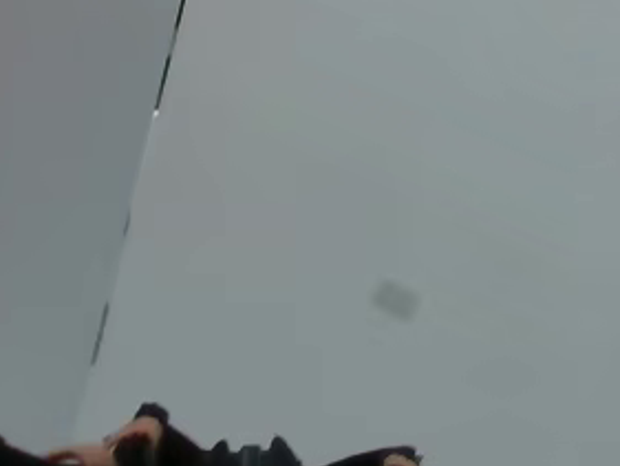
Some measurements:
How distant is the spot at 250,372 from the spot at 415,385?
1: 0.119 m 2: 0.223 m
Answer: 1
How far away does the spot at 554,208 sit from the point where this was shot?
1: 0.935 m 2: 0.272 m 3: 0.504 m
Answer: 1
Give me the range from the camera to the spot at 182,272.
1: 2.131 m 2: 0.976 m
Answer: 2
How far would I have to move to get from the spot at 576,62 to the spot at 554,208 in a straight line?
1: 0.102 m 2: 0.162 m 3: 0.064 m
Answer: 1
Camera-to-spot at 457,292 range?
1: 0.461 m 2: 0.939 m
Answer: 2
